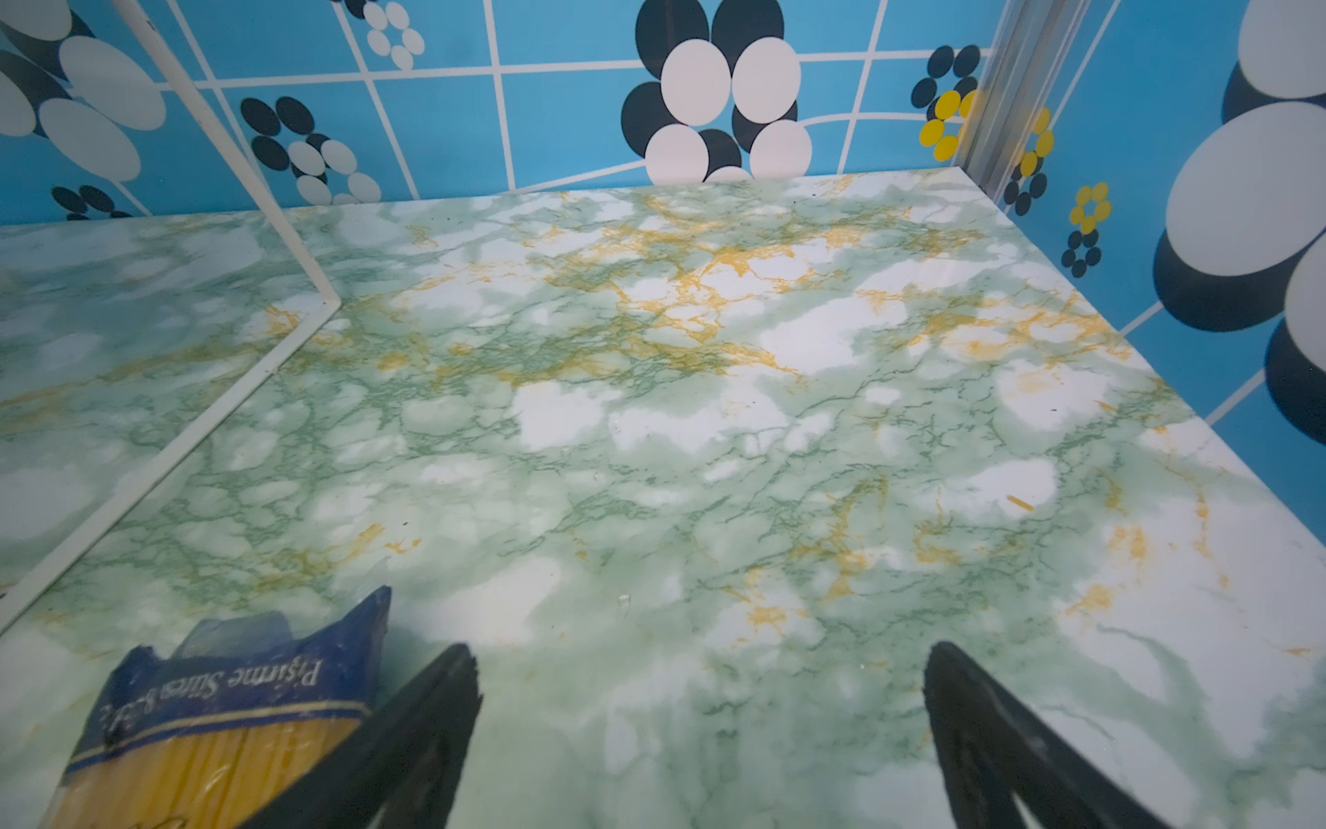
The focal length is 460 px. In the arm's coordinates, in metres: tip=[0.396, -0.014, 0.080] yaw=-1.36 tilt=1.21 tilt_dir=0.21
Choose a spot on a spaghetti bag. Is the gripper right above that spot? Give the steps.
Spaghetti bag: at (209, 727)
Where the gripper would land: (694, 735)
Gap right in the image ≈ -0.125 m
Gap up in the image ≈ -0.001 m
Image right, in the arm's axes = (cos(yaw), sin(yaw)) = (cos(-1.36), sin(-1.36)) = (0.209, -0.978)
Image up, in the arm's axes = (-sin(yaw), cos(yaw)) = (0.978, 0.209)
Move = gap right * image right + gap up * image up = -0.125 * (0.209, -0.978) + (-0.001) * (0.978, 0.209) = (-0.027, 0.122) m
Target = tip + move = (0.396, -0.014) + (-0.027, 0.122) = (0.369, 0.108) m
Distance to move = sqrt((-0.027)^2 + 0.122^2) = 0.125 m
Lined up (within 0.02 m)? 0.125 >= 0.02, so no
